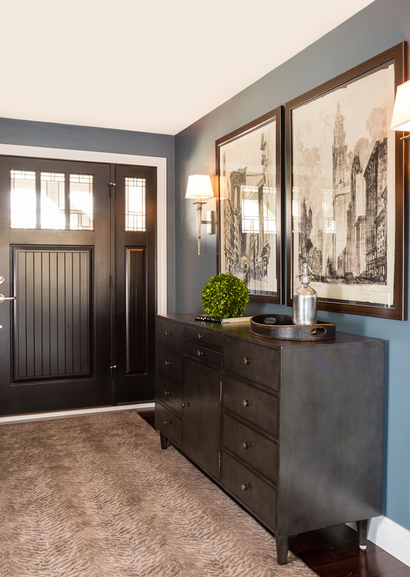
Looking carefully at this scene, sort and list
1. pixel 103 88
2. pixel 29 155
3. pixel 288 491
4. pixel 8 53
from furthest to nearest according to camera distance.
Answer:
1. pixel 29 155
2. pixel 103 88
3. pixel 8 53
4. pixel 288 491

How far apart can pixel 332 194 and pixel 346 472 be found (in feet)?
4.40

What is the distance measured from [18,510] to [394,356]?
203 centimetres

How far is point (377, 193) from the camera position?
235cm

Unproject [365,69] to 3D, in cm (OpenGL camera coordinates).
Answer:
(73, 100, -240)

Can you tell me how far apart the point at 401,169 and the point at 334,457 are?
4.12 feet

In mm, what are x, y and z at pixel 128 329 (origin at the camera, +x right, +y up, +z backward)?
(-696, -371, -4637)

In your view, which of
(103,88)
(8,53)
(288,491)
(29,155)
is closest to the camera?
(288,491)

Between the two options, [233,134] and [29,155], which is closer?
[233,134]

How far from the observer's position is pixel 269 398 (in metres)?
2.20

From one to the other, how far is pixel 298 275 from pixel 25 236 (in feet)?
8.35

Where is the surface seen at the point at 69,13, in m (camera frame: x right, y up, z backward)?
(-0.65, 1.32, -2.48)

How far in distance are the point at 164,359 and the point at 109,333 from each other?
4.15 feet

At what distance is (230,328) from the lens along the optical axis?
9.24 feet

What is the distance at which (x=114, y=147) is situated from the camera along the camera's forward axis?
4544 mm

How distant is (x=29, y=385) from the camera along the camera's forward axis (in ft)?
14.2

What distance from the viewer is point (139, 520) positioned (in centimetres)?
254

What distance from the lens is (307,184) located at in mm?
2827

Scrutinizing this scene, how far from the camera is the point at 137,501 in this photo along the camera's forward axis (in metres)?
2.74

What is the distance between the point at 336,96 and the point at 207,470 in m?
2.07

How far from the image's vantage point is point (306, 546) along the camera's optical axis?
234cm

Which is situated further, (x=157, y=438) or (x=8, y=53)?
(x=157, y=438)
